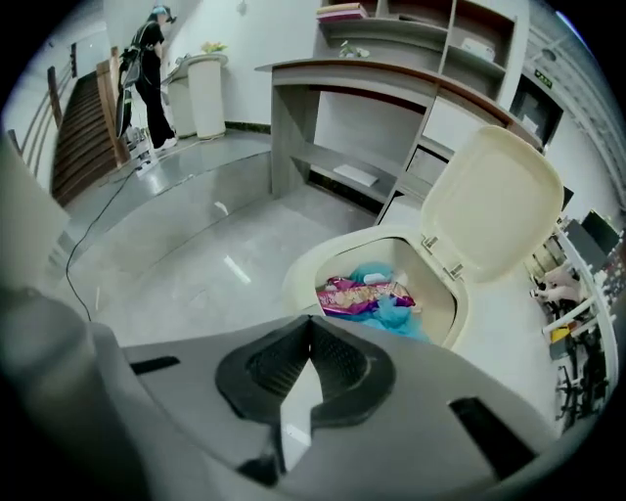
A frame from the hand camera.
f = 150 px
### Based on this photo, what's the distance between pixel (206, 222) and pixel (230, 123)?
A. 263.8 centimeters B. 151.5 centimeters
B

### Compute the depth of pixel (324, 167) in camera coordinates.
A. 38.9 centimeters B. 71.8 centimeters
B

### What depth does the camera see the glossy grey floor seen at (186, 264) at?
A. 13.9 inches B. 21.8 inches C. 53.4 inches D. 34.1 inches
B

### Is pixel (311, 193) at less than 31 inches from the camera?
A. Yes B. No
B

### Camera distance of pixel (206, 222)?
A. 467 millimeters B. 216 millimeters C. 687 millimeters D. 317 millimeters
C

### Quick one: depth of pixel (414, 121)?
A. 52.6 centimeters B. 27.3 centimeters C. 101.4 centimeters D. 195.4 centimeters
A

